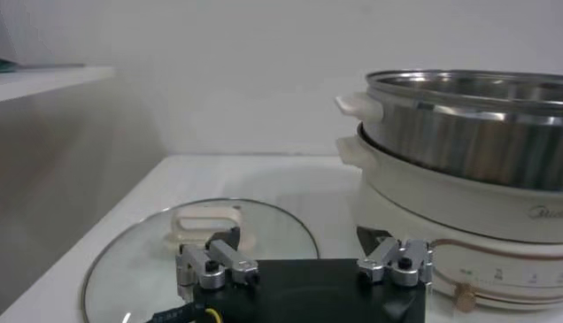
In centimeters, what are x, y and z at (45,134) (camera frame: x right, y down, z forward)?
(-58.0, -6.7, 71.3)

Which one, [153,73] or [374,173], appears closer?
[374,173]

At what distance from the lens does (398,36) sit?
0.610 metres

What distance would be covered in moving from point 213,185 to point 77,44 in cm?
43.8

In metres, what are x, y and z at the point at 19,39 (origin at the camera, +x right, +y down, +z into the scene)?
(-0.568, -0.264, 0.633)

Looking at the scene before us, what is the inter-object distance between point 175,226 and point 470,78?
480mm

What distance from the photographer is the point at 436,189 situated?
278 mm

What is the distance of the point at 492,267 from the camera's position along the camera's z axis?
0.270 m

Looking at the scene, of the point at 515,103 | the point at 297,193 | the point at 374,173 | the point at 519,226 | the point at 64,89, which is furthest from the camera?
the point at 64,89

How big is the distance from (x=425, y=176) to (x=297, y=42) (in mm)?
446

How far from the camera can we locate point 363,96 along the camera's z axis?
0.348 m

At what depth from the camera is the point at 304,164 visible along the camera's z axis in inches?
26.30

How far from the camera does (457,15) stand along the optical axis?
23.24 inches

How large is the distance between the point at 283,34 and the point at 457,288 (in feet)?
1.779

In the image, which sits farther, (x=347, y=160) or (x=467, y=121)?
(x=347, y=160)

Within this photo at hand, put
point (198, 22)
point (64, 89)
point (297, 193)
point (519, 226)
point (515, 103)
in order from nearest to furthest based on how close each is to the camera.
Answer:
point (515, 103)
point (519, 226)
point (297, 193)
point (198, 22)
point (64, 89)

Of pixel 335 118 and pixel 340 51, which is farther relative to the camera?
pixel 335 118

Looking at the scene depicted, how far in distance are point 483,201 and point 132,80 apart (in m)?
0.695

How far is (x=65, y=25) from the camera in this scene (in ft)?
2.029

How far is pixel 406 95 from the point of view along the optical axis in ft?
0.924

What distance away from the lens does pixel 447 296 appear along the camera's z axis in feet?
1.045

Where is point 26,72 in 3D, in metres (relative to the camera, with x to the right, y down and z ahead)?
(-0.432, -0.152, 0.495)

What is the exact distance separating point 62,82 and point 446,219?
21.63 inches
